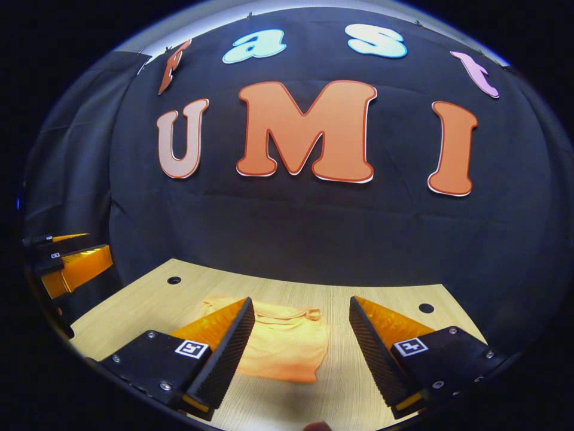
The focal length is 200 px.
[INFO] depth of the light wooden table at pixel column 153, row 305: 15.6 in.
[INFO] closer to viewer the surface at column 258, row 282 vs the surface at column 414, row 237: The surface at column 414, row 237.
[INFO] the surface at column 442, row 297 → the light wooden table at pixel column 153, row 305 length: 35.2 in.
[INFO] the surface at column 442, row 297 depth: 16.1 in.
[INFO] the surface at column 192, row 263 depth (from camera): 27.3 in.
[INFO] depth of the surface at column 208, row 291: 20.3 in.
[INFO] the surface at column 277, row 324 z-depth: 15.1 in.
